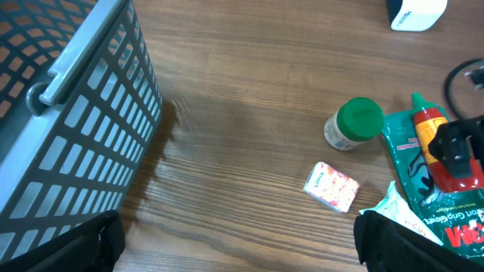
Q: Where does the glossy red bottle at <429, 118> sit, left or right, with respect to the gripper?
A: My answer: right.
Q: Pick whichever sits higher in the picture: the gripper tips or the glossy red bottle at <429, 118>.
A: The glossy red bottle at <429, 118> is higher in the picture.
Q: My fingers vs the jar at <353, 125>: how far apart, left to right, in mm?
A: It comes to 167 millimetres right.
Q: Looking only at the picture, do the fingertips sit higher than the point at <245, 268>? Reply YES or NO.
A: YES.
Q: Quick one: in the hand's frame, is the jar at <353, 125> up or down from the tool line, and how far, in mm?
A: Move 75 millimetres down.
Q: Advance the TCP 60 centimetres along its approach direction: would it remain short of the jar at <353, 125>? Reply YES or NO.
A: NO
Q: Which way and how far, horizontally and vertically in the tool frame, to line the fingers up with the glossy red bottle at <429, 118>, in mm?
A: Move 307 millimetres right and 77 millimetres down.
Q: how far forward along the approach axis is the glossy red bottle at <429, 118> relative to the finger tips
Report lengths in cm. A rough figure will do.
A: 30 centimetres ahead.
